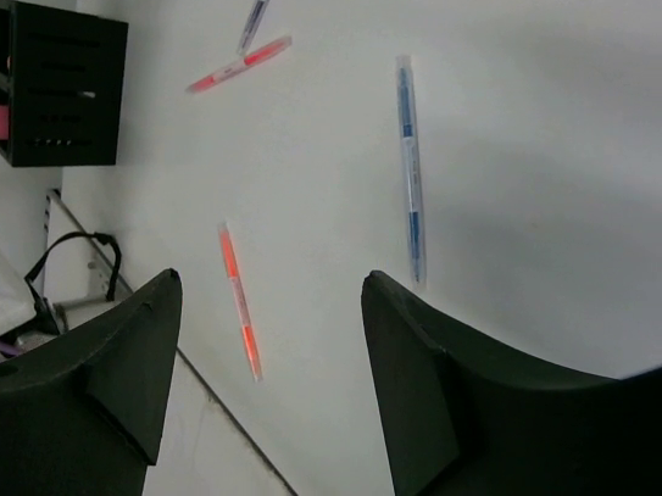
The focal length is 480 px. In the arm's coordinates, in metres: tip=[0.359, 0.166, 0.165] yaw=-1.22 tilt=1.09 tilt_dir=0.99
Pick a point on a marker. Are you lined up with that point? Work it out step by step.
Marker: pixel (276, 48)
Where the gripper would land if it went straight down: (514, 233)
Gap right in the picture ≈ -0.196 m
Gap up in the picture ≈ 0.140 m
Picture right, in the arm's axes = (cos(yaw), sin(yaw)) = (cos(-1.22), sin(-1.22)) = (0.344, -0.939)
Picture up, in the arm's axes = (-sin(yaw), cos(yaw)) = (0.939, 0.344)
Move = gap right × picture right + gap up × picture up = -0.196 × (0.344, -0.939) + 0.140 × (0.939, 0.344) = (0.064, 0.232) m
New position = tip + move = (0.359, 0.166) + (0.064, 0.232) = (0.423, 0.398) m
Length of the move = √(0.064² + 0.232²) = 0.241 m
Lined up (within 0.02 m)? 0.241 ≥ 0.02, so no
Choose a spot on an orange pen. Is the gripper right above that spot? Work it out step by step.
Orange pen: pixel (227, 246)
Where the gripper would land if it went straight down: (514, 233)
Gap right in the picture ≈ -0.272 m
Gap up in the picture ≈ -0.035 m
Picture right, in the arm's axes = (cos(yaw), sin(yaw)) = (cos(-1.22), sin(-1.22)) = (0.344, -0.939)
Picture up, in the arm's axes = (-sin(yaw), cos(yaw)) = (0.939, 0.344)
Move = gap right × picture right + gap up × picture up = -0.272 × (0.344, -0.939) + (-0.035) × (0.939, 0.344) = (-0.126, 0.243) m
New position = tip + move = (0.359, 0.166) + (-0.126, 0.243) = (0.233, 0.409) m
Length of the move = √((-0.126)² + 0.243²) = 0.274 m
Lined up (within 0.02 m)? 0.274 ≥ 0.02, so no
